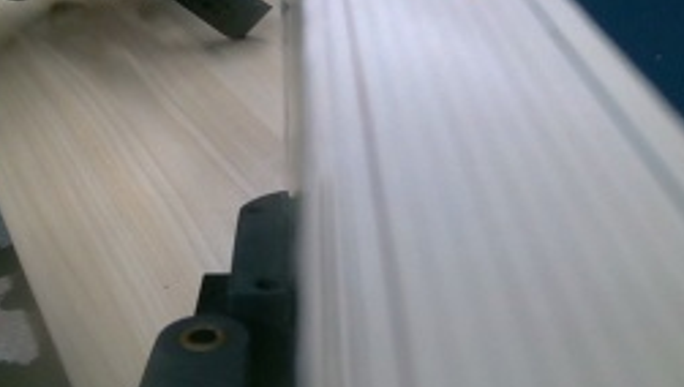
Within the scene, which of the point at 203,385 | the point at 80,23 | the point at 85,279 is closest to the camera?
the point at 203,385

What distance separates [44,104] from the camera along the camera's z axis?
0.272 meters

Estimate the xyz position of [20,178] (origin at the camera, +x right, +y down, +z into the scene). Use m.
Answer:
(-0.138, -0.007, 0.241)

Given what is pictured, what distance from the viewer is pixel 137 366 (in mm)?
177

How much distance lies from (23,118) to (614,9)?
246 mm

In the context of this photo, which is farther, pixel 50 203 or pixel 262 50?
pixel 262 50

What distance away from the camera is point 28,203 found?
0.230 metres

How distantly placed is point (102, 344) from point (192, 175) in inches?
2.91

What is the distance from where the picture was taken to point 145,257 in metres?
0.205

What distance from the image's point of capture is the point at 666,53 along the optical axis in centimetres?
17.4

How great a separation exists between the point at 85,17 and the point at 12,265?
0.149 m

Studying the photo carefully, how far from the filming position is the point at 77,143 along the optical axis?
0.251 metres

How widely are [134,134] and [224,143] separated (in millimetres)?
43

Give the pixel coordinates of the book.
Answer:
[521,235]

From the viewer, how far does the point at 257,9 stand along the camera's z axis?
26.5 centimetres

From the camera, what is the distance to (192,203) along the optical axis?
21.9cm

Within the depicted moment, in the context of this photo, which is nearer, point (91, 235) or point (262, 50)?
point (91, 235)

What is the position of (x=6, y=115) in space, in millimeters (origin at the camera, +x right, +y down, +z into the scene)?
(-161, -38, 270)
